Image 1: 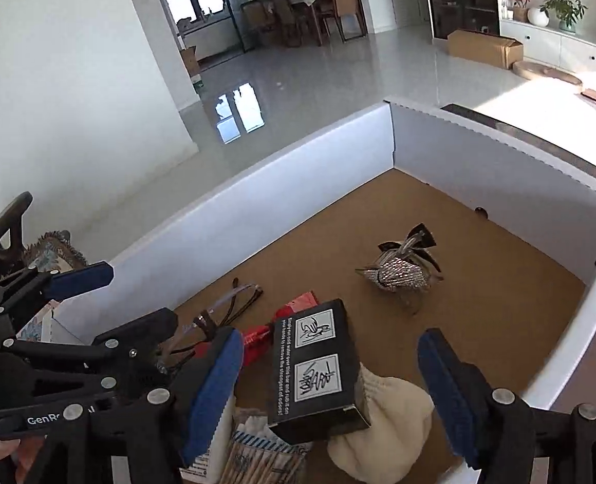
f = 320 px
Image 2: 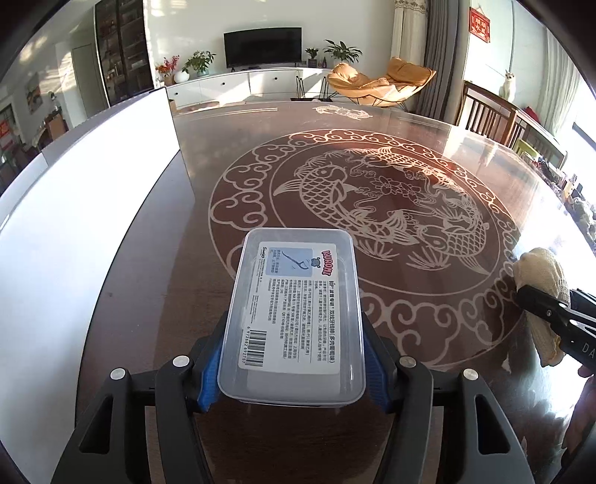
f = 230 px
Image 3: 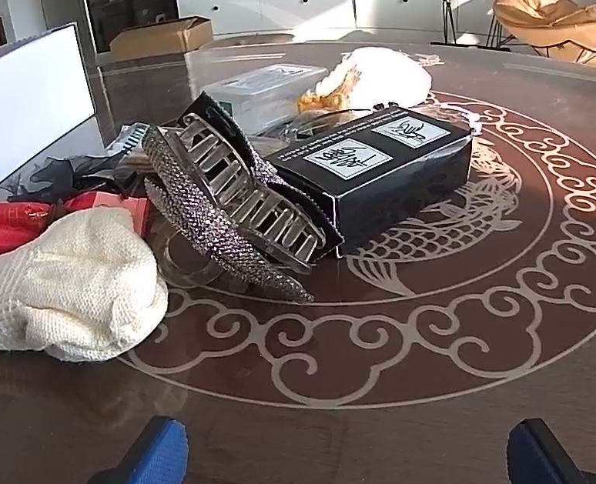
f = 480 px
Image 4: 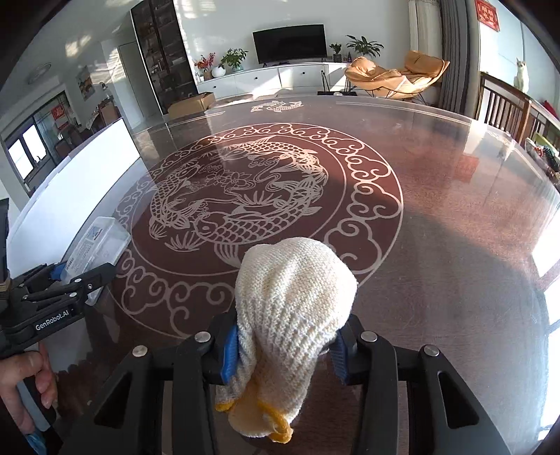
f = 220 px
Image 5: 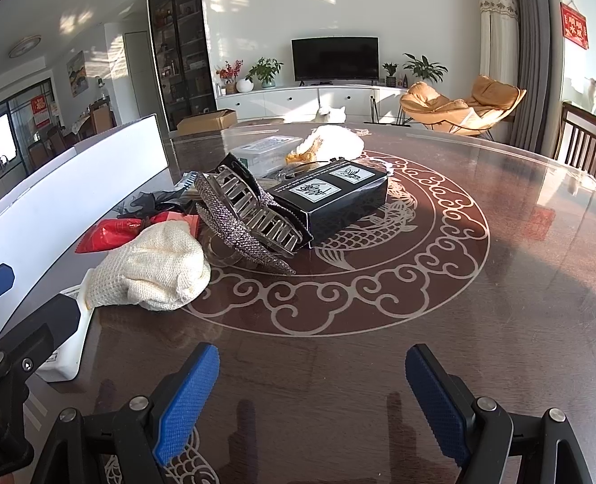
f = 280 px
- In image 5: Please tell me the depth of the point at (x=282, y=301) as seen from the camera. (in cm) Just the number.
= 17.8
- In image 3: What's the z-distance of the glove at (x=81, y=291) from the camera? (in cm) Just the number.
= 16.3
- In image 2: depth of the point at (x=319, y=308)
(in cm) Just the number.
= 9.5
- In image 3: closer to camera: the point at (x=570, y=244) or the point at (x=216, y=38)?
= point at (x=570, y=244)
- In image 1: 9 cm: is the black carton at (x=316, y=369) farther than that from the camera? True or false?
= True
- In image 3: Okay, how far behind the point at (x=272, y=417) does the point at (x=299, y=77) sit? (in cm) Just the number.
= 19.3
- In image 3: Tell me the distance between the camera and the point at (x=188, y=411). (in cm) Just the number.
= 15.9
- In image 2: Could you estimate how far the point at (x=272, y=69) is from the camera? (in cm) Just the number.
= 183.4
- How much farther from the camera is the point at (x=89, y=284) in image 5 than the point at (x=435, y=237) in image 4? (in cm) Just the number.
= 2.9
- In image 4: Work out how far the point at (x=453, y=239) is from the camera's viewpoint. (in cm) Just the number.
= 14.0
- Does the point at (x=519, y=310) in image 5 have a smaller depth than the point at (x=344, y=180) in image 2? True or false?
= True
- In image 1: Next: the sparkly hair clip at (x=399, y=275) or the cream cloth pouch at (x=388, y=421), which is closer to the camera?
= cream cloth pouch
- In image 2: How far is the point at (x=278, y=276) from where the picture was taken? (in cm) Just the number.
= 10.5
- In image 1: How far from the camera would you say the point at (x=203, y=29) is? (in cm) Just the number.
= 399.7
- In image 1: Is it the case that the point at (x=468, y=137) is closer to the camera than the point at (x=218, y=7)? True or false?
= True
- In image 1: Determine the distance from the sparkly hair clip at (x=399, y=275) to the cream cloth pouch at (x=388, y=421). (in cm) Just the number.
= 11.2
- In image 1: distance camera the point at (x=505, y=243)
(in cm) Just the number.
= 25.7
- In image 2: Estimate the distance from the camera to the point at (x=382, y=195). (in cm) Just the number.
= 20.1
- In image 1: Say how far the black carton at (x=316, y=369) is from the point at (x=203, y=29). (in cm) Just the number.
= 534.0
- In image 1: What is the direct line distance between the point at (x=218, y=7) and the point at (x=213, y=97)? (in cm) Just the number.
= 248.5
